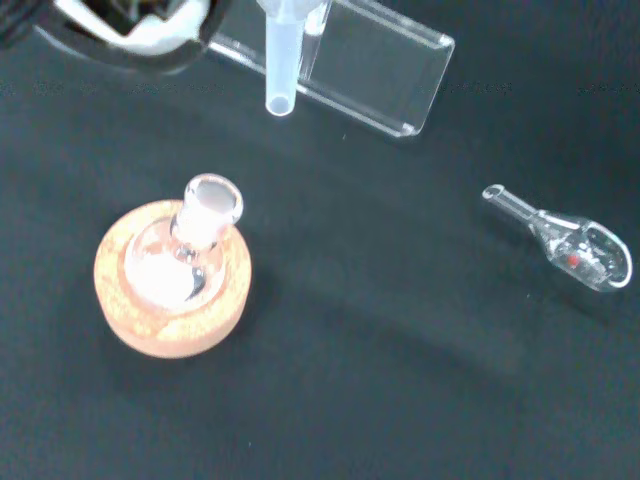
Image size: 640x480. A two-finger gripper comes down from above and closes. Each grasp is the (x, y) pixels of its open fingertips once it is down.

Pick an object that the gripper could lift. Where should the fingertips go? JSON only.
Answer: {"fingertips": [[73, 272], [264, 219]]}

